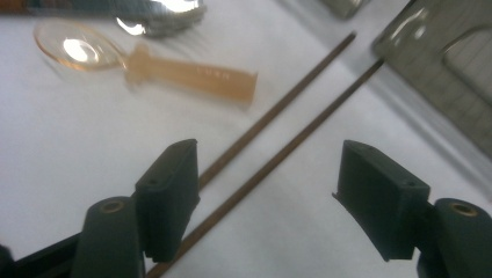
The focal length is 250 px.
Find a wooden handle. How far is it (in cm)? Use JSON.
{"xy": [224, 82], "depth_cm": 15.0}
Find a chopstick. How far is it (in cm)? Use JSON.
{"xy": [209, 222], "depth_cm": 14.5}
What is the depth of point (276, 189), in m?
0.153
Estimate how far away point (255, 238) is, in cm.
14.5
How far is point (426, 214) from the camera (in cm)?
6.6
